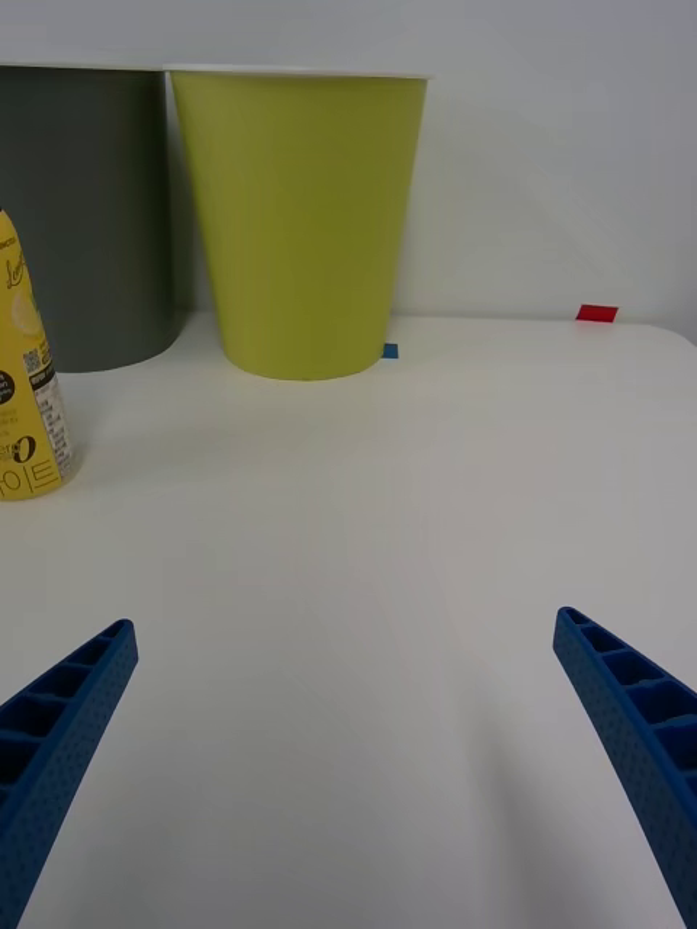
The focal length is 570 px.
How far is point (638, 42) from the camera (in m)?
0.508
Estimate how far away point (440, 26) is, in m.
0.503
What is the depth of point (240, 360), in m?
0.514
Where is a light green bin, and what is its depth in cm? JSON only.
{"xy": [302, 218], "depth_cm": 41.7}
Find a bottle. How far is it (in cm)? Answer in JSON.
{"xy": [25, 378], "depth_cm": 31.6}
